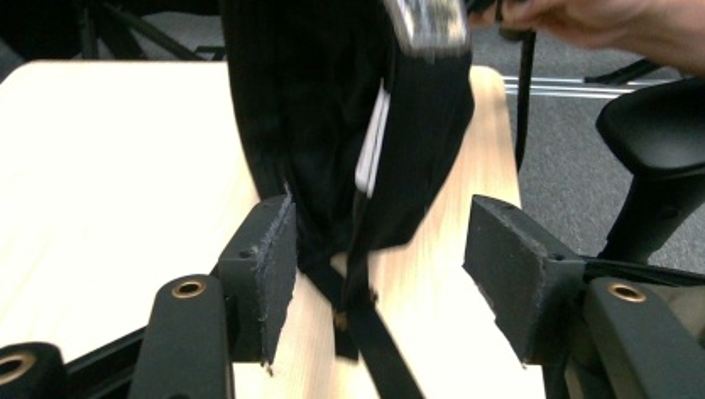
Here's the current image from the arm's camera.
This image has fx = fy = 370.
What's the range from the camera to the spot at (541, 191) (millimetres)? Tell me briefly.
Measured from the camera, the spot at (541, 191) is 1057 millimetres away.
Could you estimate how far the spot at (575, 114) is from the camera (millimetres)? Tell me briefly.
From the viewpoint of this photo, the spot at (575, 114) is 1197 millimetres away.
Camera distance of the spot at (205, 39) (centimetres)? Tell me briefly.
Looking through the camera, the spot at (205, 39) is about 145.1 centimetres away.
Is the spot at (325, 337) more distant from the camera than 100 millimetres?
Yes.
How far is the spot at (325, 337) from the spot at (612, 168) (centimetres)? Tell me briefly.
Taking depth into account, the spot at (325, 337) and the spot at (612, 168) are 115.4 centimetres apart.
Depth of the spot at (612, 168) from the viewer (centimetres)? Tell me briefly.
The z-distance from the camera to the spot at (612, 168) is 108.1 centimetres.
